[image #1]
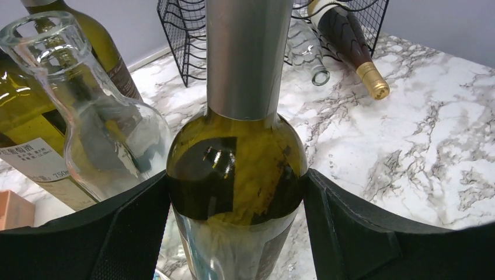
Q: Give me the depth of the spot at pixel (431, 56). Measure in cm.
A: 50.0
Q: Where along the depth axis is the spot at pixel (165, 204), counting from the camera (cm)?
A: 12.6
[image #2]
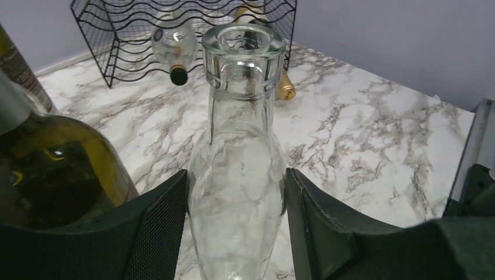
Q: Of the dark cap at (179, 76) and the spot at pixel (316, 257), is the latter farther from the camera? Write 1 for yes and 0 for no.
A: 0
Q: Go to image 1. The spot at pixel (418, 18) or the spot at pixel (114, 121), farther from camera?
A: spot at pixel (418, 18)
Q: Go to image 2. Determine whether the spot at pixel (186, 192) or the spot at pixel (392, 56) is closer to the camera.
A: spot at pixel (186, 192)
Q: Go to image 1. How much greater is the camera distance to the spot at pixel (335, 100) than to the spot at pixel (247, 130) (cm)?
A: 33.8
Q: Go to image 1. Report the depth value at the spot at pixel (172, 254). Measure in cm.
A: 29.1
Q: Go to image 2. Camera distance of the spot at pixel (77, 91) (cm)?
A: 47.5
